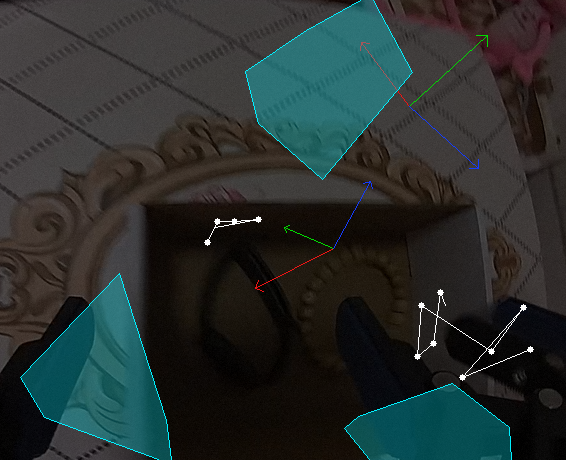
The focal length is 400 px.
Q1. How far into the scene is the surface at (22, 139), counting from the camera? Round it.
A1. Estimated at 8 inches.

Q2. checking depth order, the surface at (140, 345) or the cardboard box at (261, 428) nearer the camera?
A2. That would be the surface at (140, 345).

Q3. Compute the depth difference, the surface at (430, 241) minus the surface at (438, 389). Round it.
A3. Just about 6 inches.

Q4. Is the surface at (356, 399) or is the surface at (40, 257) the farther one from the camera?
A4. The surface at (356, 399) sits farther back.

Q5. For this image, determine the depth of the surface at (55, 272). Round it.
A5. I'd say 8 inches.

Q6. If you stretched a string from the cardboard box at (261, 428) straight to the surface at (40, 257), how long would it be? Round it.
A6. My estimate is 6 inches.

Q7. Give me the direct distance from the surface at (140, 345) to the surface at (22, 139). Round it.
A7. I get 6 inches.

